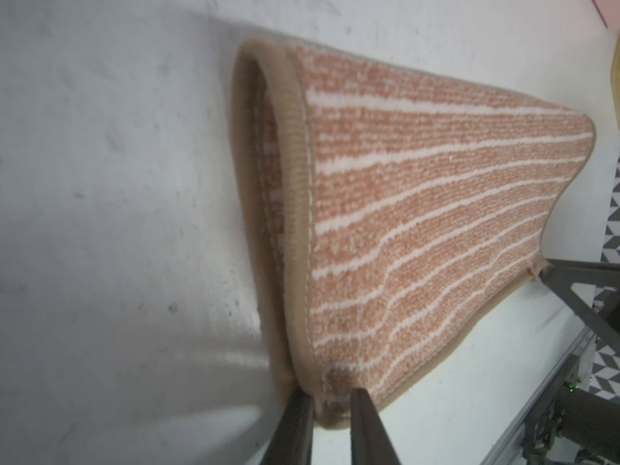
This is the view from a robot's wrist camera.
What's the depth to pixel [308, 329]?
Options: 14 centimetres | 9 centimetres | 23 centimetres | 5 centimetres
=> 9 centimetres
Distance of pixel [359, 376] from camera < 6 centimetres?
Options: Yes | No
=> No
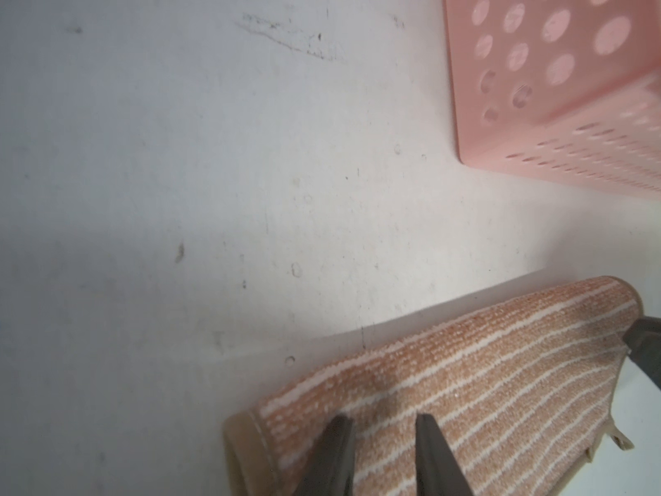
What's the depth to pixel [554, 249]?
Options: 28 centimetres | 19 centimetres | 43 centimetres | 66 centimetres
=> 19 centimetres
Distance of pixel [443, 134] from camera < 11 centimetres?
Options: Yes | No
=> No
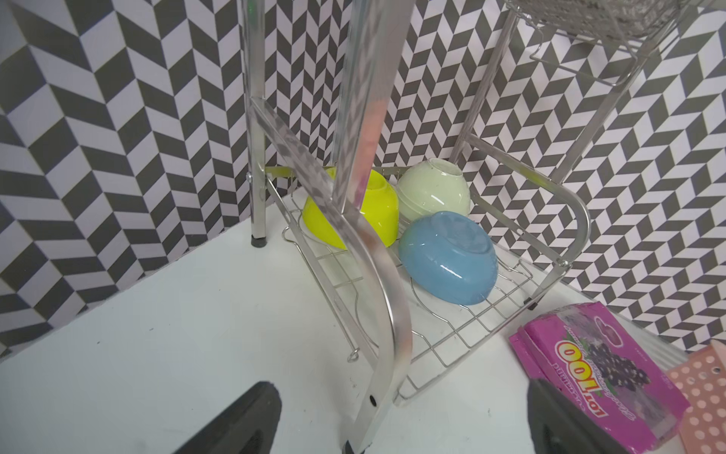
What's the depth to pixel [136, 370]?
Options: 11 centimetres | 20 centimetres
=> 20 centimetres
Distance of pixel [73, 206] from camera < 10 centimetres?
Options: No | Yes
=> No
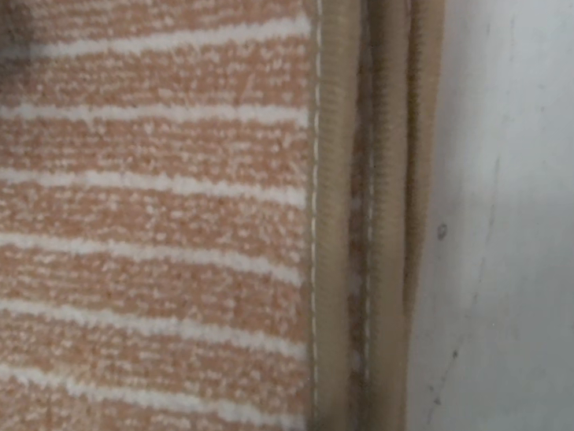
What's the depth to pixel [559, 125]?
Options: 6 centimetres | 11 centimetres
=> 11 centimetres
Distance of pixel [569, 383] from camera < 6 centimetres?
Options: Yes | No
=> No
